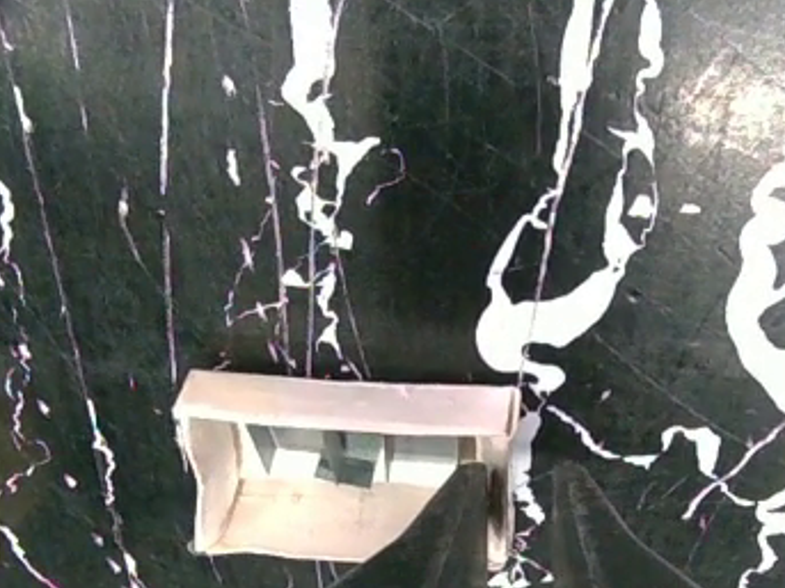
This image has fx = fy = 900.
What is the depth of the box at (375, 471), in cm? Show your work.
Physical span ≈ 5.4 cm
Edges: (188, 461), (510, 479)
Span in pixels = √((510 − 188)² + (479 − 461)²) = 323 px
Distance from the camera = focal length × physical span ÷ span in pixels = 900 × 5.4 ÷ 323 = 15.0 cm
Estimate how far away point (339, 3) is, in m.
0.12
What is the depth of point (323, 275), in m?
0.14
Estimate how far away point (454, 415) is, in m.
0.15
